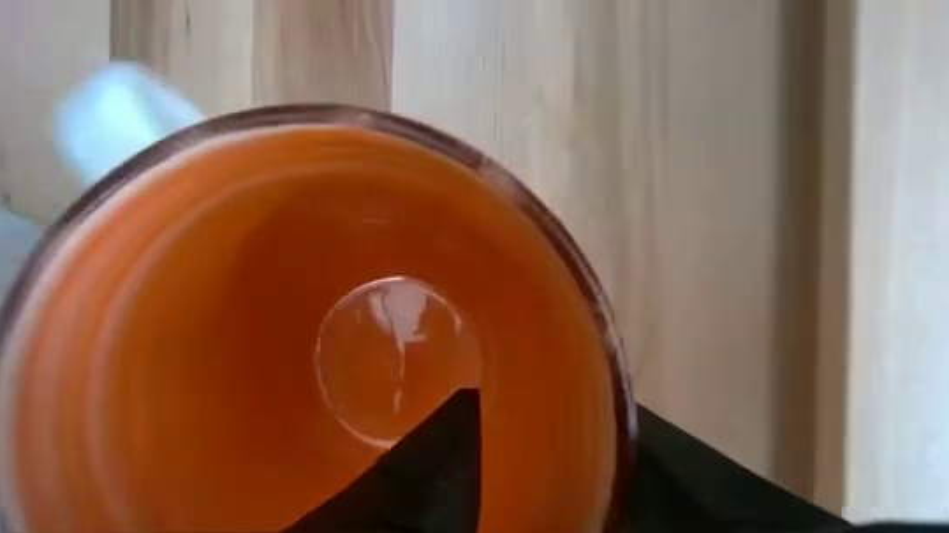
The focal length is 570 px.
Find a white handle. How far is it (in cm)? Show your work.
Pixel: (125, 111)
Endpoints: (60, 147), (166, 85)
Span in pixels = sqrt((166 - 60)**2 + (147 - 85)**2) = 123 px
True span ~ 3.8 cm
Distance = focal length * true span / span in pixels = 570 * 3.8 / 123 = 17.6 cm
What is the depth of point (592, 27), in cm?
17.8
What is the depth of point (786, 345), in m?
0.180
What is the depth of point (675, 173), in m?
0.179
